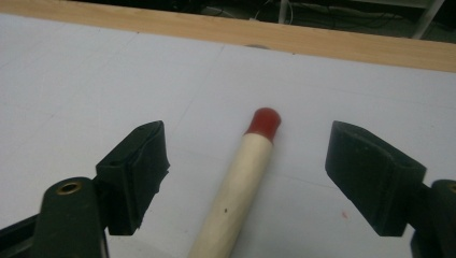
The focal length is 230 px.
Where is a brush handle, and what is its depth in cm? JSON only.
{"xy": [237, 183], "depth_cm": 14.1}
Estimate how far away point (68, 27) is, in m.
0.323
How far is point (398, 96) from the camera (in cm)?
21.1
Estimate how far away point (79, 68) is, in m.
0.262
